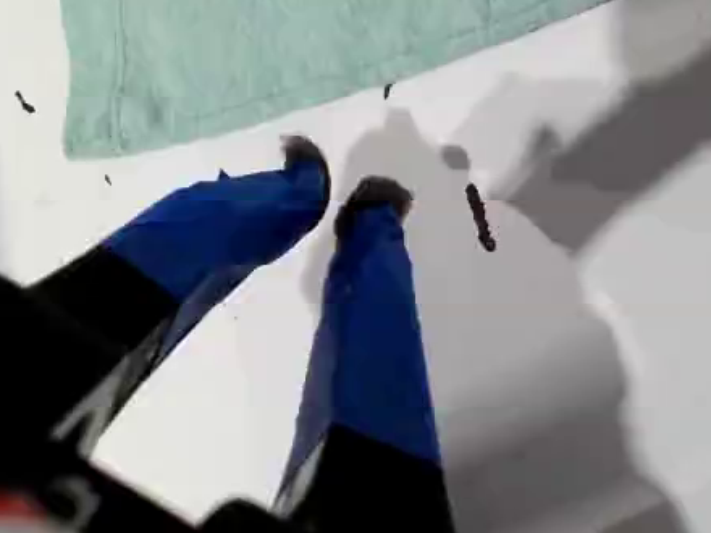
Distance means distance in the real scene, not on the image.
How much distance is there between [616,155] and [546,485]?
7.9cm

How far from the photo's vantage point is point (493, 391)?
195mm

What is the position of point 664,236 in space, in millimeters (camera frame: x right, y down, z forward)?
(66, -6, 172)

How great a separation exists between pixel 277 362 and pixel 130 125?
0.270 feet

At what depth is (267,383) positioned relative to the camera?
0.742 feet

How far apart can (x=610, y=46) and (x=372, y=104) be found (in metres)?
0.057

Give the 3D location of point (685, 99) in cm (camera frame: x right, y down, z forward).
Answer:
(6.8, -3.5, 16.5)

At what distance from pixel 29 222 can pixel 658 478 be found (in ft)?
0.665

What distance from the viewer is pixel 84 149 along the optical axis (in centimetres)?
24.3

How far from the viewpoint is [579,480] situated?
0.188 m

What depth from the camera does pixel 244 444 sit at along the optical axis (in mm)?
232

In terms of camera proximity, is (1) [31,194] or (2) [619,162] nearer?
(2) [619,162]

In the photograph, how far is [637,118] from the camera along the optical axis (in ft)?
0.557

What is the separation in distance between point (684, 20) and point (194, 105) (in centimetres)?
12.6

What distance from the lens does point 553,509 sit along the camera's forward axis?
192 mm

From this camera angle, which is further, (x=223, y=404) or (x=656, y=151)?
(x=223, y=404)

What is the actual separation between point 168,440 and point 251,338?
47mm

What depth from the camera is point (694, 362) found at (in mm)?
173

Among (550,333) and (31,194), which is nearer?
(550,333)

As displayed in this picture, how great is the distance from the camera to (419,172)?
7.66 inches

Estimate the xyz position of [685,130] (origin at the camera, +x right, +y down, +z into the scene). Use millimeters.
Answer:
(68, -28, 166)
